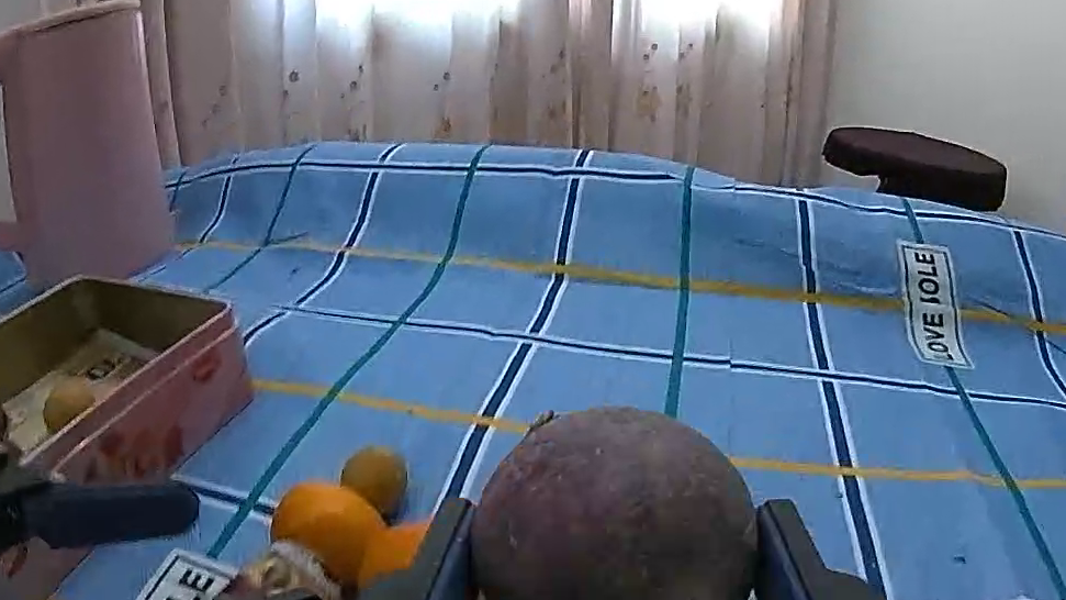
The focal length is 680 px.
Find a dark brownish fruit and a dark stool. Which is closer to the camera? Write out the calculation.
Dark brownish fruit: pixel (614, 533), depth ≈ 9.2 cm
Dark stool: pixel (912, 166), depth ≈ 179.3 cm
Compare the depths: 9.2 < 179.3
Answer: dark brownish fruit
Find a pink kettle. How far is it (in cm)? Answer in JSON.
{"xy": [77, 111], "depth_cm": 35.1}
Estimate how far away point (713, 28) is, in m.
1.876
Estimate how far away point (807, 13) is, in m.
2.125
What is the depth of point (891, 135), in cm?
207.1
